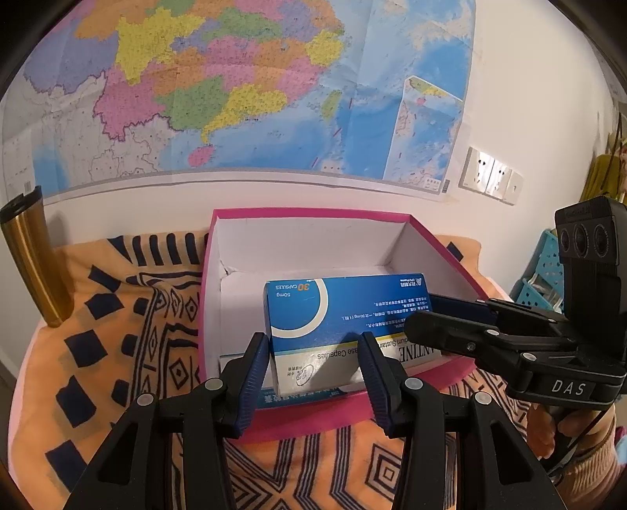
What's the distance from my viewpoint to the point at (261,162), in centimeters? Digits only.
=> 29.9
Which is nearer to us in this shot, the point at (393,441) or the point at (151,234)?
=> point at (393,441)
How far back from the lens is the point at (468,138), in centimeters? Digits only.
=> 32.7
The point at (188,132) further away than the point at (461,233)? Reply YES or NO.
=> NO
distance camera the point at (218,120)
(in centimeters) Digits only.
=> 24.7
